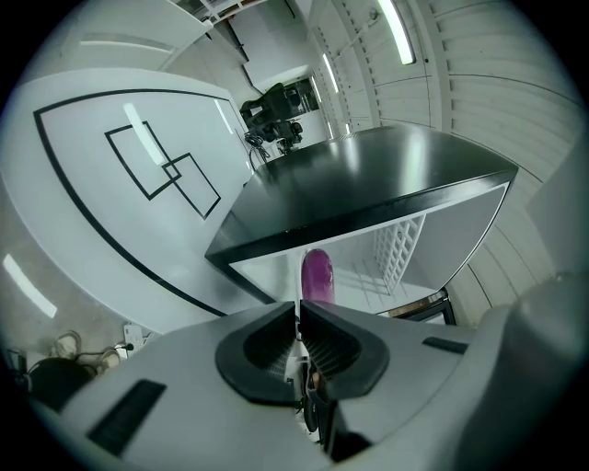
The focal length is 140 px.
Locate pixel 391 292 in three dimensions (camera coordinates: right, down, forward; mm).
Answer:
(271, 161, 329)

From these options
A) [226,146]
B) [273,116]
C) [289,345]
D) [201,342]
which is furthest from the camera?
[273,116]

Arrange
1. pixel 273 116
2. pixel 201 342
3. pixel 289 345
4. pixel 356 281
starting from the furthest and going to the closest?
pixel 273 116 > pixel 356 281 > pixel 289 345 > pixel 201 342

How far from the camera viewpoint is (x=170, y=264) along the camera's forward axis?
10.3 centimetres

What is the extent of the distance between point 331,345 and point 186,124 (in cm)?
30.9

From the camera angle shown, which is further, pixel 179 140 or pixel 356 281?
pixel 356 281

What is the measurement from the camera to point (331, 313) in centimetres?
7.7

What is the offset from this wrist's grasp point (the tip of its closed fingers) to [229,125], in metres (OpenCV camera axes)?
(-0.171, -0.327, 0.165)

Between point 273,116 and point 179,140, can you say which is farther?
point 273,116

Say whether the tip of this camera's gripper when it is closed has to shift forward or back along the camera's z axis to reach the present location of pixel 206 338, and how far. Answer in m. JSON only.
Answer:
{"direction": "back", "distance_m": 0.060}

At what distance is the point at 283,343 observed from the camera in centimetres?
8.6

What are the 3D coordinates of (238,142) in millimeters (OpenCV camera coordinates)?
(-144, -239, 303)

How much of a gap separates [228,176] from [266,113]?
71.88 inches

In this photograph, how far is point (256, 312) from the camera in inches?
3.24

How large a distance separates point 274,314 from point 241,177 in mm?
277

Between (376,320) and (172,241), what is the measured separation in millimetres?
176

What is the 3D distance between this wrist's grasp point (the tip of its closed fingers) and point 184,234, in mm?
138

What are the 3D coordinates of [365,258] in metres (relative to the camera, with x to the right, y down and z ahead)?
(0.235, 0.080, 0.429)

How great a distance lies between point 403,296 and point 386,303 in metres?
0.054

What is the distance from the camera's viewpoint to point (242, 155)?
0.996ft

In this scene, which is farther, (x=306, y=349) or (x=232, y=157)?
(x=232, y=157)

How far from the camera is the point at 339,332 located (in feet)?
0.202

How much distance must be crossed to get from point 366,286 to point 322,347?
367 millimetres

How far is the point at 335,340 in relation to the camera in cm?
6.4

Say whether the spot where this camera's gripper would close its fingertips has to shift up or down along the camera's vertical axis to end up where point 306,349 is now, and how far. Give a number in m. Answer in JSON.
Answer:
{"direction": "down", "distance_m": 0.040}

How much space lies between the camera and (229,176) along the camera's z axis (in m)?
0.231

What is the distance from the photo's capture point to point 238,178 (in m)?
0.260
